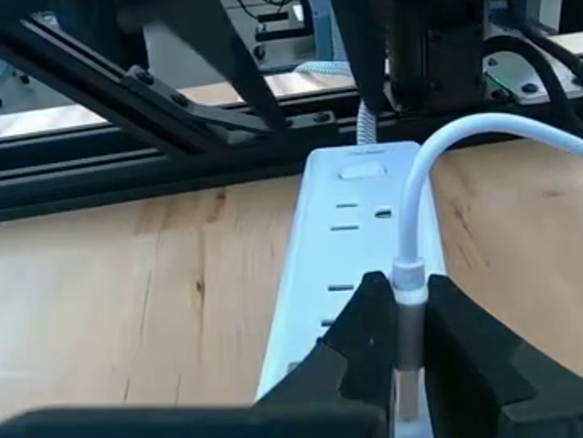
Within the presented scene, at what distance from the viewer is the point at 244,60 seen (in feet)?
0.60

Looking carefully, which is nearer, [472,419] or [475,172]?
[472,419]

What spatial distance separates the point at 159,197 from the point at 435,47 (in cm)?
16.5

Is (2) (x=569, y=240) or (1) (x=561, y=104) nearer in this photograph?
(2) (x=569, y=240)

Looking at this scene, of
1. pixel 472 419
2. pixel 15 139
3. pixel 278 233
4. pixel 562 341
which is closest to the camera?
pixel 472 419

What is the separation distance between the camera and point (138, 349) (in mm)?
195

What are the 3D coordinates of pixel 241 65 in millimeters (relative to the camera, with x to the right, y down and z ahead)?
(-17, -53, 184)

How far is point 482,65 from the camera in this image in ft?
0.88

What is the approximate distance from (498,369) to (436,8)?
226 millimetres

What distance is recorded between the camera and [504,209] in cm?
22.8

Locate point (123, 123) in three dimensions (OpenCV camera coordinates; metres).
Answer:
(-0.083, -0.048, 0.274)

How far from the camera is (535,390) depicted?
0.193 feet

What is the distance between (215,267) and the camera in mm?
230

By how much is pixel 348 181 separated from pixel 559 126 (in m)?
0.16

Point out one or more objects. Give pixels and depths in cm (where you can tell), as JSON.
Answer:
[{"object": "white USB plug", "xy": [407, 280], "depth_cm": 9.3}, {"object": "white power strip", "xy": [341, 244]}]

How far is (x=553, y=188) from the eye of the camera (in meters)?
0.24

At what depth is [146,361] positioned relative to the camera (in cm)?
19.0

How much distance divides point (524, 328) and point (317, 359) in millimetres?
126
